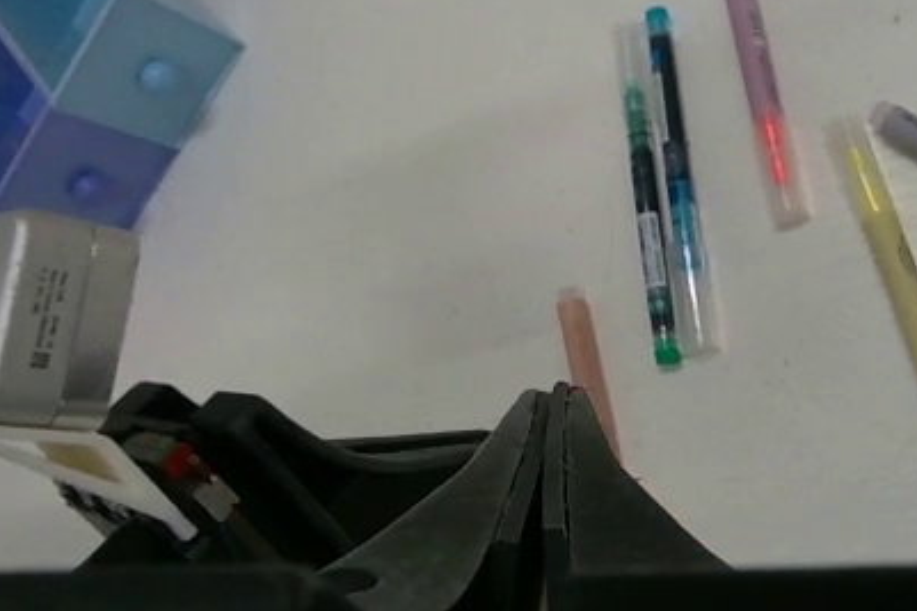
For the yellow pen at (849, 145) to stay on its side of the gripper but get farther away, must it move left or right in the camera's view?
Right

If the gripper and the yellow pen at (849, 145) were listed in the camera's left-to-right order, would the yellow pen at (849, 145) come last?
Yes

